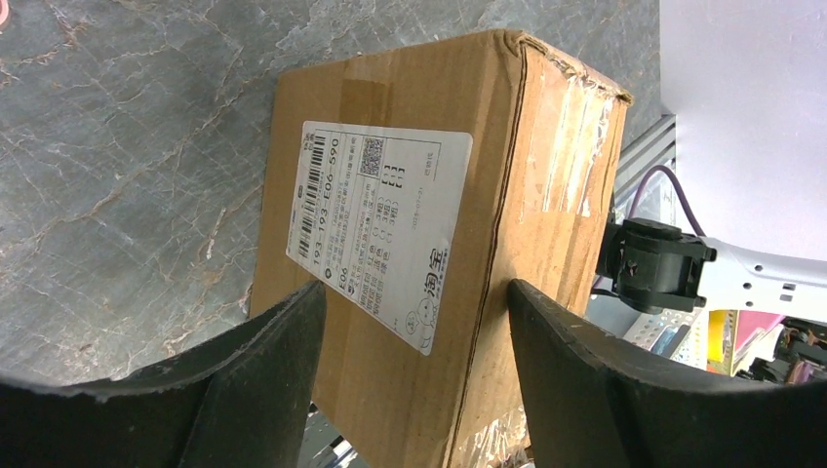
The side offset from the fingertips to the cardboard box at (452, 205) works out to 12 millimetres to the right.
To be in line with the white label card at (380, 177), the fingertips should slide 13 millimetres to the left.
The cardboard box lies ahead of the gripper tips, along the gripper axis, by 16 millimetres.
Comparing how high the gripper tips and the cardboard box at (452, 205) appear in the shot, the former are lower.
